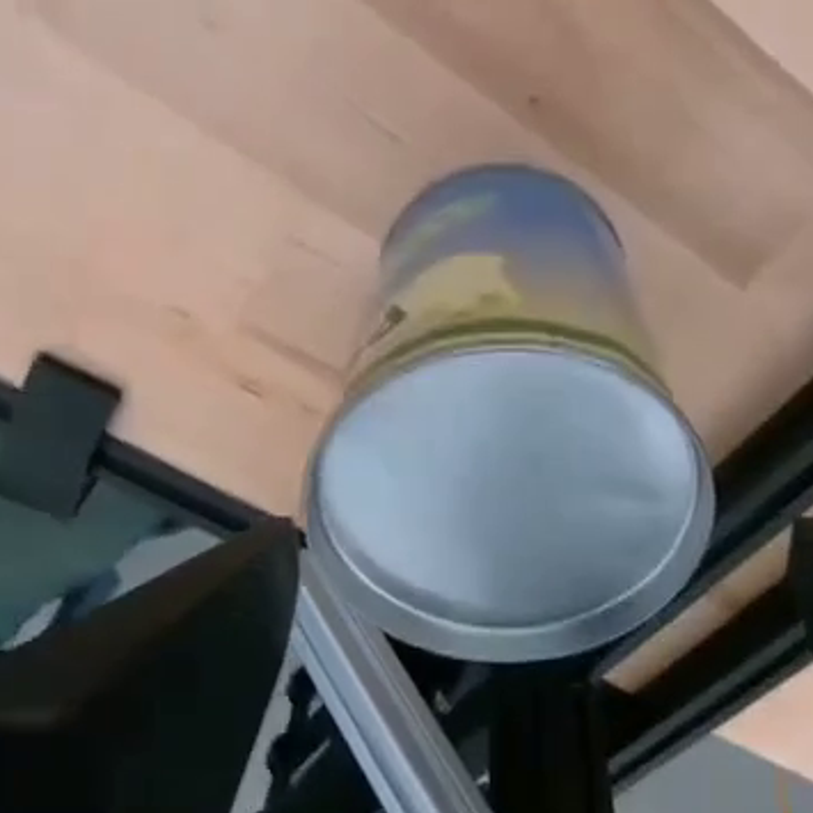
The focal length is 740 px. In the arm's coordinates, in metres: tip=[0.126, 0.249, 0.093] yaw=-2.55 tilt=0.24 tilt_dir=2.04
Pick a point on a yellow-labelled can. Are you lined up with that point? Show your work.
Yellow-labelled can: at (502, 436)
Going straight down, the gripper lands at: (556, 517)
Error right in the picture ≈ -0.008 m
Error up in the picture ≈ 0.015 m
Picture right, in the arm's axes = (cos(yaw), sin(yaw)) = (cos(-2.55), sin(-2.55)) = (-0.830, -0.558)
Picture up, in the arm's axes = (-sin(yaw), cos(yaw)) = (0.558, -0.830)
Move = error right × picture right + error up × picture up = -0.008 × (-0.830, -0.558) + 0.015 × (0.558, -0.830) = (0.015, -0.008) m
Goal = tip + move = (0.126, 0.249) + (0.015, -0.008) = (0.141, 0.241) m
Distance to move = √(0.015² + (-0.008)²) = 0.017 m
Lined up (within 0.02 m)? 0.017 < 0.02, so yes
